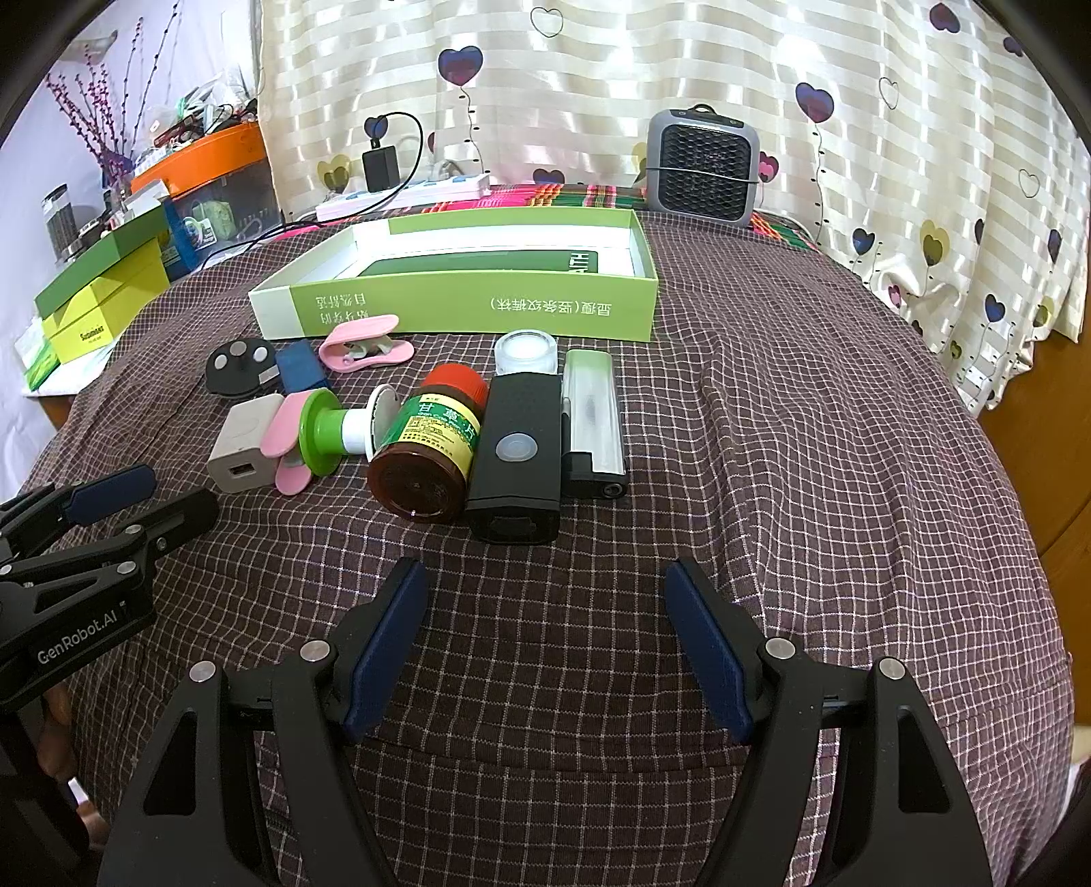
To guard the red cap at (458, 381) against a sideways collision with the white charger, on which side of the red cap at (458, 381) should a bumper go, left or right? Left
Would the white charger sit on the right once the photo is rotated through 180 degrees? Yes
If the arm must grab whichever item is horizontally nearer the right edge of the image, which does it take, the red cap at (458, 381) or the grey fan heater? The grey fan heater
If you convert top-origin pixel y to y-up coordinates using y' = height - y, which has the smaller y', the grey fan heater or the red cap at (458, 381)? The red cap
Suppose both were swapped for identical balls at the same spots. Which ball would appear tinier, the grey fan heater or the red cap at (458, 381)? The grey fan heater
